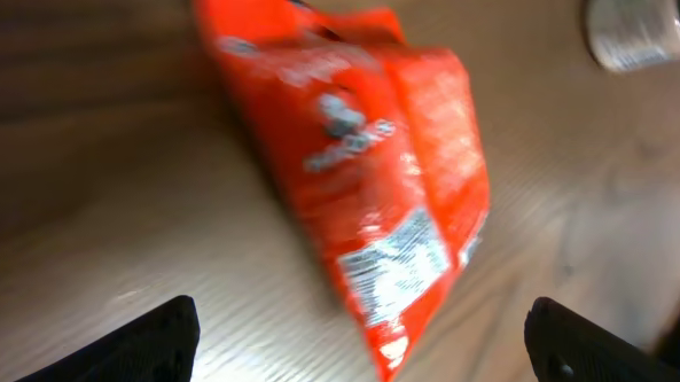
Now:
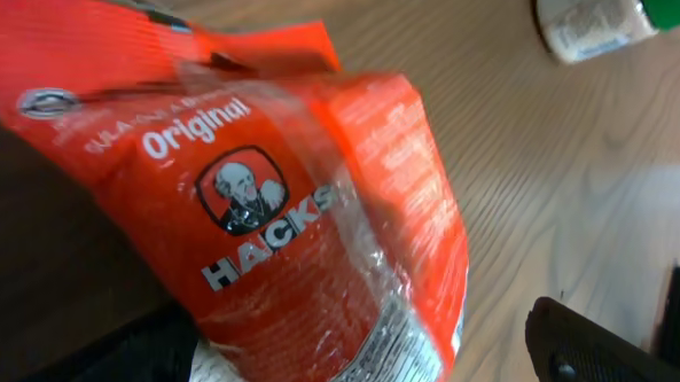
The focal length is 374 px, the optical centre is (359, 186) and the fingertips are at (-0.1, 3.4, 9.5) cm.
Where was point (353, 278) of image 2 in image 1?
[397, 184]
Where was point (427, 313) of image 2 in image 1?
[444, 227]
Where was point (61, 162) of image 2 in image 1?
[236, 78]
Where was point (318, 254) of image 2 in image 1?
[376, 162]
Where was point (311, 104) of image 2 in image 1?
[384, 65]
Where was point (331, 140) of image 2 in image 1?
[395, 91]
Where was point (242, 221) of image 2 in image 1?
[332, 131]
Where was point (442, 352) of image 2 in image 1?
[451, 257]
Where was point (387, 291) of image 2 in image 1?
[418, 200]
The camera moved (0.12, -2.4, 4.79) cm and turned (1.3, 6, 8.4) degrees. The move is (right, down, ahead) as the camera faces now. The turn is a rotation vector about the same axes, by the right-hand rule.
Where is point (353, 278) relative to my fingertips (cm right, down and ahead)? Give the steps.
Same point in image 1: (397, 184)
Lens distortion: small
With the camera's turn undone = (397, 184) rotated by (-1.3, -6, -8.4) degrees = (358, 190)
Shift in y = 190 - 278 = -88 px
Pixels from centre = 190 - 186 = 4 px
Depth = (focal length · move down - pixels from centre · move ahead) / shift = (374 · (-2.4) - 4 · 4.79) / (-88) = (-897.6 - 19.16) / (-88) = -916.76 / (-88) = 10.4 cm
Right of the camera = (x - centre x) · depth / focal length = (353 - 359) · 10.4 / 374 = -0.2 cm
Down from the camera = (y - centre y) · depth / focal length = (278 - 186) · 10.4 / 374 = 2.6 cm
Offset = (right, down, depth) - fingertips = (-0.2, 2.6, 10.4) - (-0.1, 3.4, 9.5) = (-0.1, -0.8, 0.9) cm
Between the fingers? maybe
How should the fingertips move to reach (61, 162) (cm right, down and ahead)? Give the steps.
Same point in image 1: (236, 78)
Lens distortion: small
With the camera's turn undone = (236, 78) rotated by (-1.3, -6, -8.4) degrees = (177, 105)
Shift in x = 177 - 61 = 116 px
Pixels from centre = 177 - 359 = -182 px
Depth = (focal length · move right - pixels from centre · move ahead) / shift = (374 · 0.12 - (-182) · 4.79) / 116 = (44.88 - (-871.78)) / 116 = 916.66 / 116 = 7.9 cm
Right of the camera = (x - centre x) · depth / focal length = (61 - 359) · 7.9 / 374 = -6.3 cm
Down from the camera = (y - centre y) · depth / focal length = (162 - 186) · 7.9 / 374 = -0.5 cm
Offset = (right, down, depth) - fingertips = (-6.3, -0.5, 7.9) - (-0.1, 3.4, 9.5) = (-6.2, -3.9, -1.6) cm
Between the fingers? no
